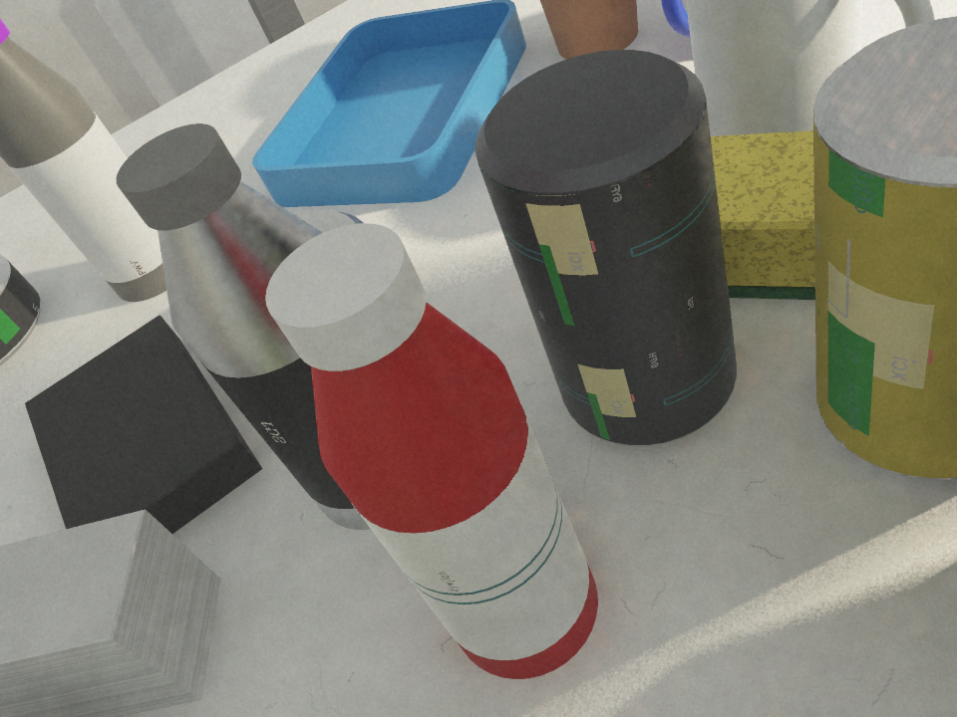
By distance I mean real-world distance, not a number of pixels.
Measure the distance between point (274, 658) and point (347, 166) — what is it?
10.16 inches

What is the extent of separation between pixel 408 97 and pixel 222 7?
1778 millimetres

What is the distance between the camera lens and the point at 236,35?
2.095 metres

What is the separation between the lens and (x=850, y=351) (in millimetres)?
235

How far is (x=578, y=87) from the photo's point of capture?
0.240 metres

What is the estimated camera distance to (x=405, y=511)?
18.6cm

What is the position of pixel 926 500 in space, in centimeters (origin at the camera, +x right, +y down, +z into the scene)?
(13.8, 4.4, 25.5)

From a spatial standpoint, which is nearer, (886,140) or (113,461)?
(886,140)

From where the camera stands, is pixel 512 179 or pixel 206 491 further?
pixel 206 491

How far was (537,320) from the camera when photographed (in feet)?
0.900

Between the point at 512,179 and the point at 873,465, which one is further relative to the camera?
the point at 873,465

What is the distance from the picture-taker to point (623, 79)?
0.774 feet

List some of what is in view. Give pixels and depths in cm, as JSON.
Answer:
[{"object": "can", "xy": [617, 239], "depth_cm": 22.6}, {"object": "tray", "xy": [394, 109], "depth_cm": 51.6}]

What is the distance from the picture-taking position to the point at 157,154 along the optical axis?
225mm

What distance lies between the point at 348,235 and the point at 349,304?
2.2 centimetres

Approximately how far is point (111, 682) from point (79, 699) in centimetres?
1.8

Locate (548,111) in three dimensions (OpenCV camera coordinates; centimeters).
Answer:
(2.0, -7.1, 23.6)

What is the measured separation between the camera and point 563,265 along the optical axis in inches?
9.31
